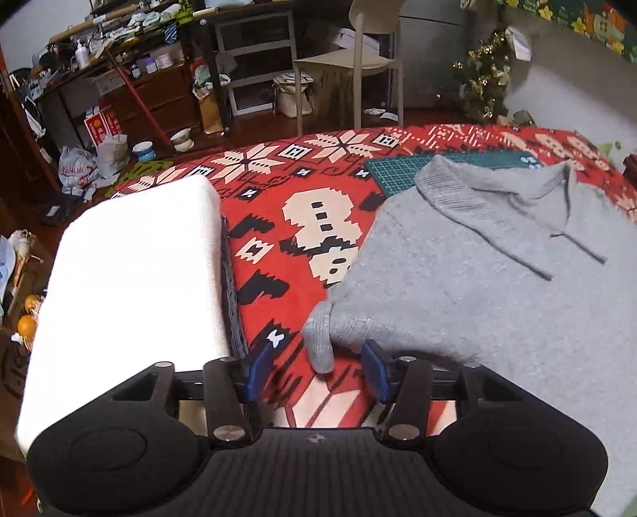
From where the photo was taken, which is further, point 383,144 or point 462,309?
point 383,144

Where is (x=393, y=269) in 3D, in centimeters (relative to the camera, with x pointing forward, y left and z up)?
(22.5, -5.9, 0.6)

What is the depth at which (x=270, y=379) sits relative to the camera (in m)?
0.186

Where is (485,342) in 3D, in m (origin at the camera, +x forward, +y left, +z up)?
(0.178, -0.116, -0.045)

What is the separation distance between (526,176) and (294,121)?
1450 mm

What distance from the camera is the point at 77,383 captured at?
10.7cm

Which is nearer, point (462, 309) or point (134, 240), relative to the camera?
point (134, 240)

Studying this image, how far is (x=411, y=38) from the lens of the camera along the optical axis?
3.820ft

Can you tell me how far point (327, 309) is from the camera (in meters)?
0.183

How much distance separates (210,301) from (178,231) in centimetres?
5.9

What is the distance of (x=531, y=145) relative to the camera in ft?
1.245

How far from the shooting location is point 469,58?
3.657 feet

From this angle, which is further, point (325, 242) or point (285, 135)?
point (285, 135)

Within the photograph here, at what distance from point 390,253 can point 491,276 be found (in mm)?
90

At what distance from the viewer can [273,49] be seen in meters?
1.368

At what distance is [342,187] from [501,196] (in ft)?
0.578

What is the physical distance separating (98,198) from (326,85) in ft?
4.572

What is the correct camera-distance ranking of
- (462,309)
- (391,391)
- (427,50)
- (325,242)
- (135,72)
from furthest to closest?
(427,50) > (135,72) > (325,242) > (462,309) > (391,391)

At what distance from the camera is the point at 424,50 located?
1.225m

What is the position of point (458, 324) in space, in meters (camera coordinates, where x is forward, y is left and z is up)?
(0.184, -0.096, -0.032)

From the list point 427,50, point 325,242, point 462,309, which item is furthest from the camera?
point 427,50

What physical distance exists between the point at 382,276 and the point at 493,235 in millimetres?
122

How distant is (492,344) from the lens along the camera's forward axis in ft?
0.590
